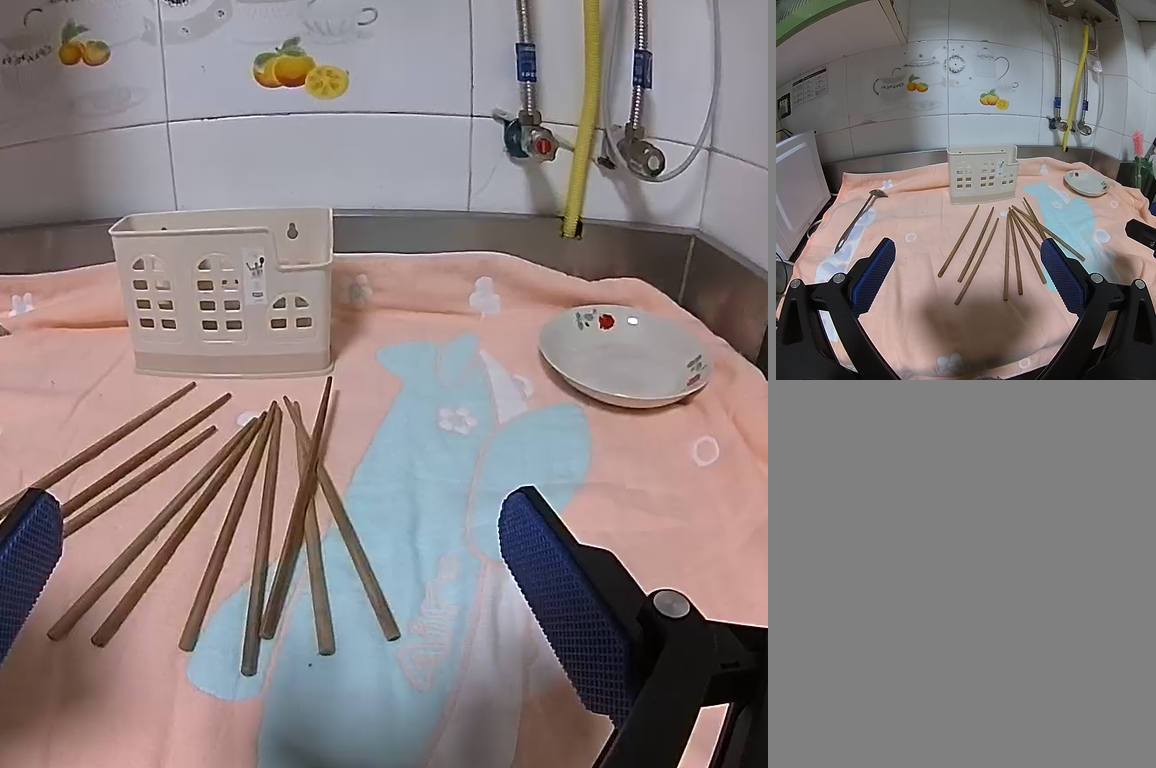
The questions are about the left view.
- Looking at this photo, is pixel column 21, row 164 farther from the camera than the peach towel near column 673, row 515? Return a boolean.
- true
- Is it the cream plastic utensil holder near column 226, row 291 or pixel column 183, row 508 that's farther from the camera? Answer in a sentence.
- The cream plastic utensil holder near column 226, row 291 is further away.
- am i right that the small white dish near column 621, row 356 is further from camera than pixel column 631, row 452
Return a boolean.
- true
